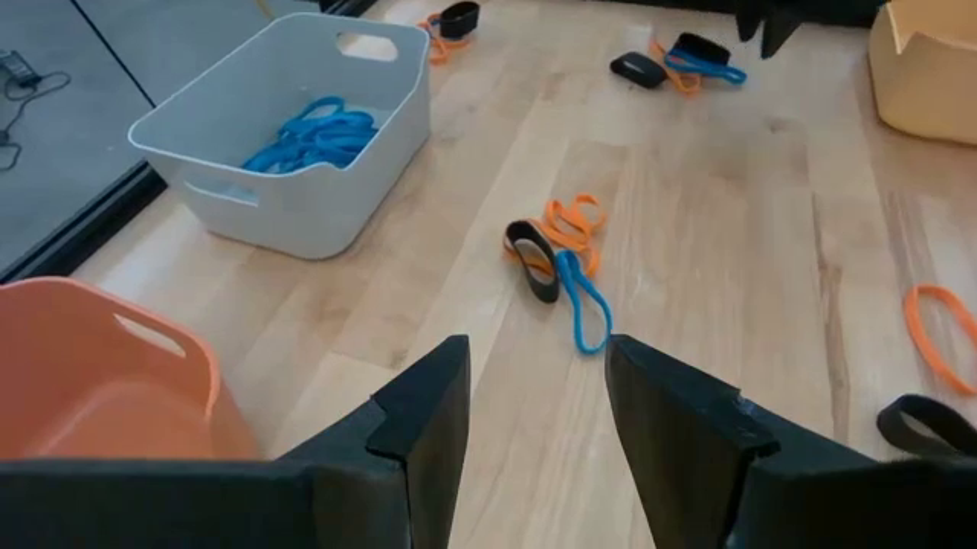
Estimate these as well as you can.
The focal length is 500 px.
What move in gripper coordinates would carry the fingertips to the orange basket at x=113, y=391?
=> left by 22.7 centimeters, down by 10.0 centimeters, forward by 14.3 centimeters
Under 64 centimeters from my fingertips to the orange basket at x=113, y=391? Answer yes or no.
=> yes
